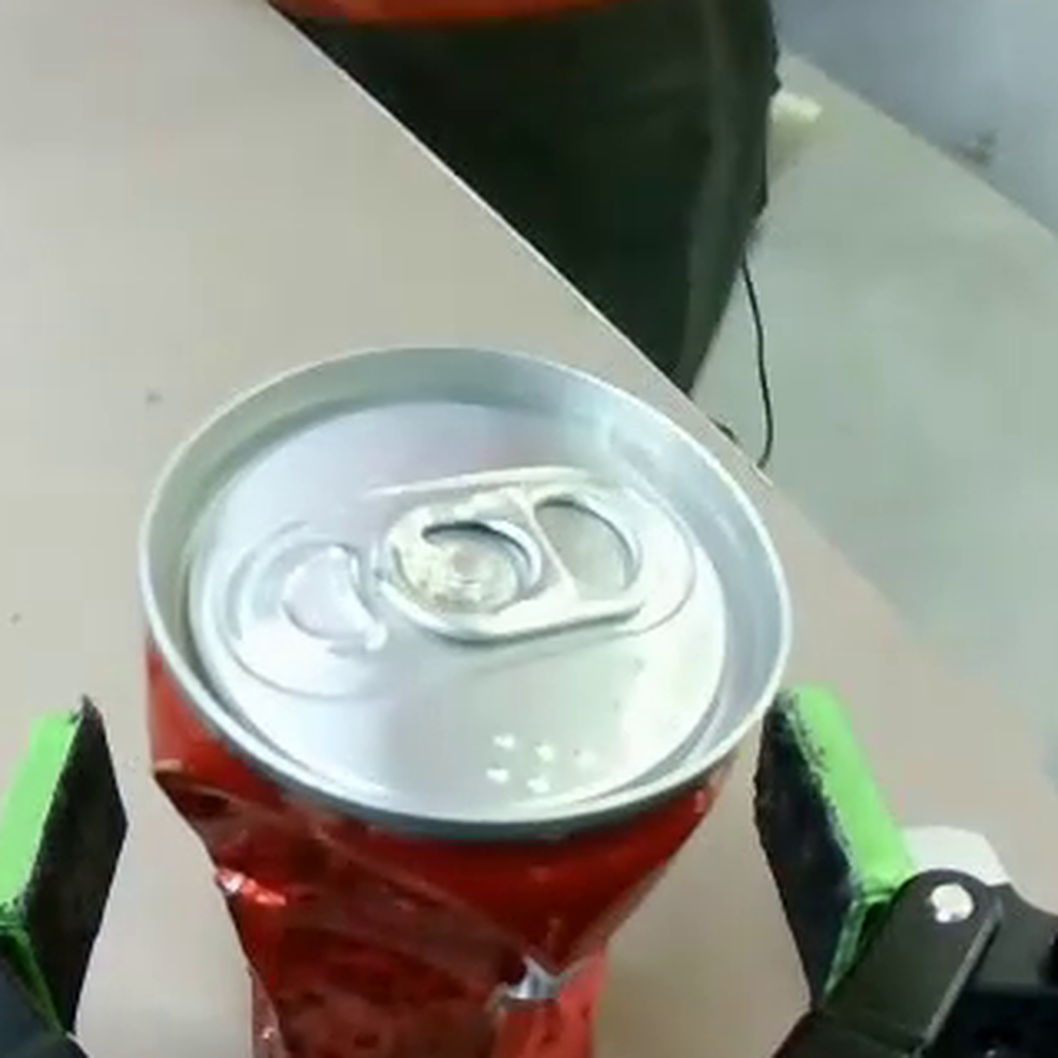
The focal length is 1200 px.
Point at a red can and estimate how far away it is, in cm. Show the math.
Location: (472, 621)
Endpoints: (154, 743), (757, 717)
Size in the image = √((757 − 154)² + (743 − 717)²) = 604 px
Actual size ≈ 4.8 cm
Depth = focal length × actual size / size in the image = 1200 × 4.8 / 604 = 9.5 cm
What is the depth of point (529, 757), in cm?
8.4
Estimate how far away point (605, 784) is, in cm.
8.3
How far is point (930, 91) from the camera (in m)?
1.697
